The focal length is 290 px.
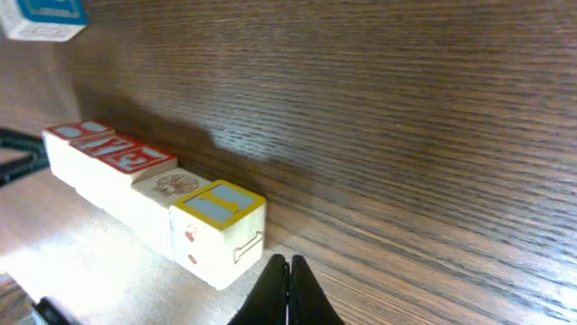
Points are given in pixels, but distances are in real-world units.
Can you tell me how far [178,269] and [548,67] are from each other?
0.21m

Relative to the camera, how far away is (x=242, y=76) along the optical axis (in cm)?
11.7

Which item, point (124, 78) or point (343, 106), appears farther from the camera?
point (124, 78)

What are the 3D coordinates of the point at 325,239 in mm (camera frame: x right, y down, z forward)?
(16, 32, 119)

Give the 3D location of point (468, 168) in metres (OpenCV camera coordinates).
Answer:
(0.052, 0.002, 0.083)

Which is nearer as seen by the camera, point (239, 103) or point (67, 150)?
point (239, 103)

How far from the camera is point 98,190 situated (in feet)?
0.52

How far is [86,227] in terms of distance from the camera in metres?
0.27

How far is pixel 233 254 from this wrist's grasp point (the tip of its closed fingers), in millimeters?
32

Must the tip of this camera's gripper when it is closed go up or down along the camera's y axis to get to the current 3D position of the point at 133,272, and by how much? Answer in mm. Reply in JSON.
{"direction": "down", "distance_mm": 57}

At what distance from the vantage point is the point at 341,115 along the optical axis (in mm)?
99

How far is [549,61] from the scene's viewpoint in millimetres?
67

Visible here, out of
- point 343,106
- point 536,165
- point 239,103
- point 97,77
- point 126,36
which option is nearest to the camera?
point 536,165

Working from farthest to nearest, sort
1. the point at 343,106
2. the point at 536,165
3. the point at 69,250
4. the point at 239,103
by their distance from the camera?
1. the point at 69,250
2. the point at 239,103
3. the point at 343,106
4. the point at 536,165

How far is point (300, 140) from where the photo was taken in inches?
4.38

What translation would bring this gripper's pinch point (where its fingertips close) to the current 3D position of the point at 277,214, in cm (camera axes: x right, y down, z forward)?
(-0.4, -1.2, 3.5)

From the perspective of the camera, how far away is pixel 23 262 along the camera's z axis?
49.9 cm

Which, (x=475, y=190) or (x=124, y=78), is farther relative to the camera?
(x=124, y=78)

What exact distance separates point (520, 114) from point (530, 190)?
0.067 feet

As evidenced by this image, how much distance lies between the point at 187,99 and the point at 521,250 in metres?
0.14

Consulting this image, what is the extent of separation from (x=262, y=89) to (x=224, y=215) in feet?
0.17

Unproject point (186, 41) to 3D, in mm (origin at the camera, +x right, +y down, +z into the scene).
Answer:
(-44, -53, 129)

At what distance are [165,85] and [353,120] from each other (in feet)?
0.33

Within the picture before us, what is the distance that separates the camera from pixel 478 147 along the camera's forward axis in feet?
0.26

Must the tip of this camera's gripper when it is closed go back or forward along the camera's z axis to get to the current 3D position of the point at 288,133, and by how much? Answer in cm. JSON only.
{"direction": "forward", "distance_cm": 1.8}

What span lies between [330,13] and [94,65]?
15.9cm

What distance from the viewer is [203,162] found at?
0.483ft
